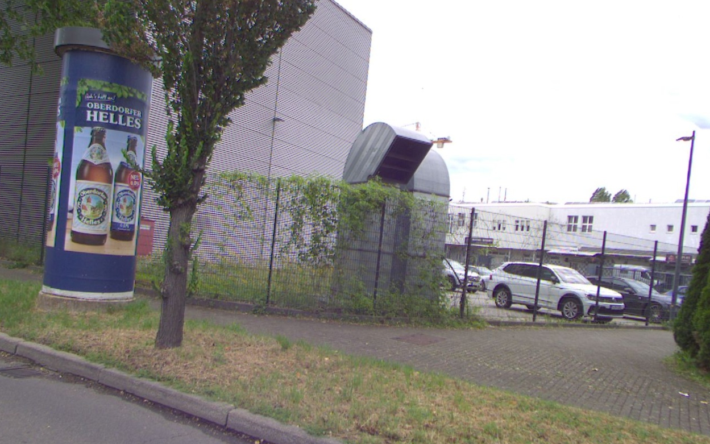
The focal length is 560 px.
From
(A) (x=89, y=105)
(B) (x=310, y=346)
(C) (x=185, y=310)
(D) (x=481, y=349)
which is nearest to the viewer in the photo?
(C) (x=185, y=310)

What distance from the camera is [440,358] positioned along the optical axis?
872 cm

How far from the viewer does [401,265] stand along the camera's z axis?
12270 millimetres

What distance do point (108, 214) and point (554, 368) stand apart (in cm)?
744

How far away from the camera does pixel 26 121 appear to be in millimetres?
20729

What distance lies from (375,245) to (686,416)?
21.9ft

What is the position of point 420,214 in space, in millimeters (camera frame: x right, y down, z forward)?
(1402, -146, 11990)

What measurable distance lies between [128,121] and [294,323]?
451 centimetres

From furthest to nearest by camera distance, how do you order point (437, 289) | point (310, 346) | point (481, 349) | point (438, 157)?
point (438, 157) → point (437, 289) → point (481, 349) → point (310, 346)

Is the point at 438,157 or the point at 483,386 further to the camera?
the point at 438,157

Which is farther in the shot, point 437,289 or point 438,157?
point 438,157

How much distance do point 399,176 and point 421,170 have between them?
98cm

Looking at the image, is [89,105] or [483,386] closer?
[483,386]

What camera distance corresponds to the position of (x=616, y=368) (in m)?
9.71

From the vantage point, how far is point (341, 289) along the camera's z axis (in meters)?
11.6

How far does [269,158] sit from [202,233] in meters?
17.3

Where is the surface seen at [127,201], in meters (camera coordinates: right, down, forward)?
(-3.61, -0.30, 8.88)

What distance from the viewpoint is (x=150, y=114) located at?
9.40 m

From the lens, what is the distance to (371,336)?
10059 mm

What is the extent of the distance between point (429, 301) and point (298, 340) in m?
4.57

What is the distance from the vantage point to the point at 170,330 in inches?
249

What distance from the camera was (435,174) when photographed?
1417 centimetres

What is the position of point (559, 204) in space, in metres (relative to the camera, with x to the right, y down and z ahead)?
(29.17, -2.34, 80.89)
